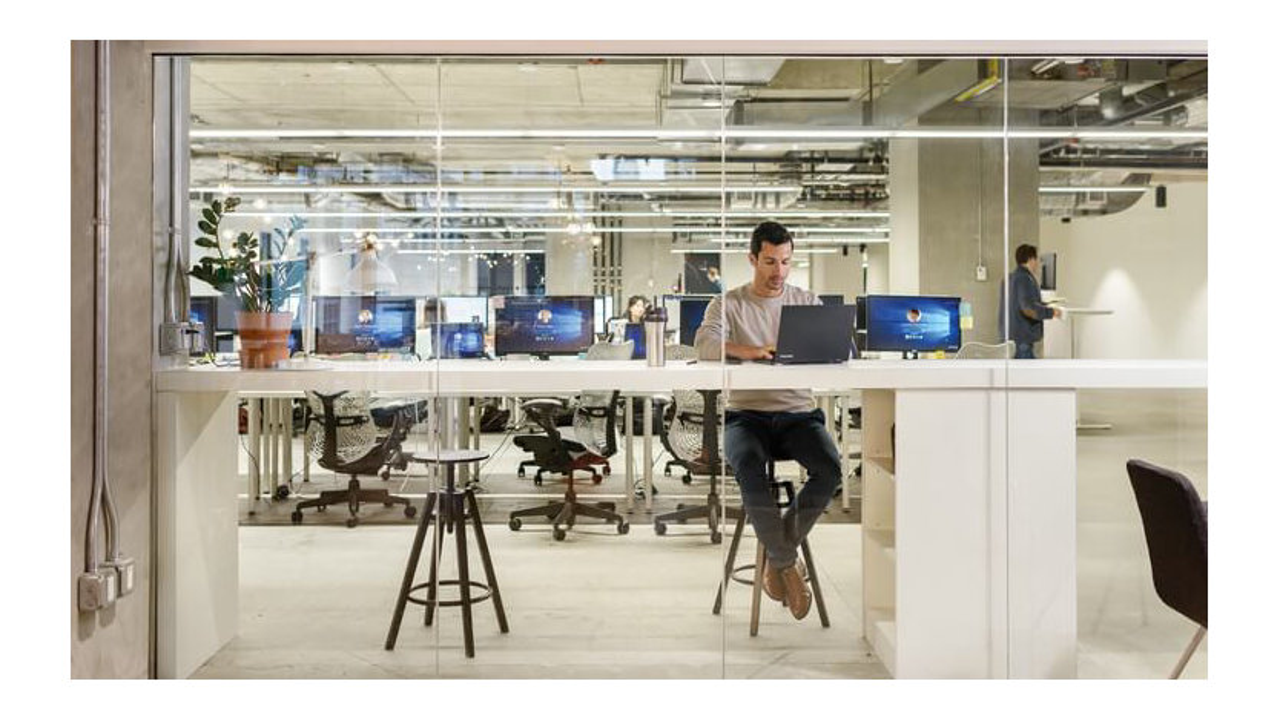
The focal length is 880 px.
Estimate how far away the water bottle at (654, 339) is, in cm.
354.9
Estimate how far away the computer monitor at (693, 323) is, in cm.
366.2
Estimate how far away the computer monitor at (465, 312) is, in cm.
367.6
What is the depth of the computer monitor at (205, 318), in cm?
352.9
